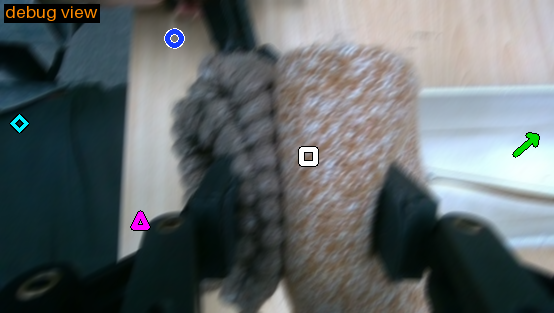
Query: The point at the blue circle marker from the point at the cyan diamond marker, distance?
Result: 23 cm
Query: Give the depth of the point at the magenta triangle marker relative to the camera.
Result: 26 cm
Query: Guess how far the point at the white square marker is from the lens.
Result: 8 cm
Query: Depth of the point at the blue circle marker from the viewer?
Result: 30 cm
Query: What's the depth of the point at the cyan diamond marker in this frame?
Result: 34 cm
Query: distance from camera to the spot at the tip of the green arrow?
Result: 28 cm
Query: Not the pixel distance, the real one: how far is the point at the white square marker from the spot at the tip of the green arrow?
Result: 32 cm
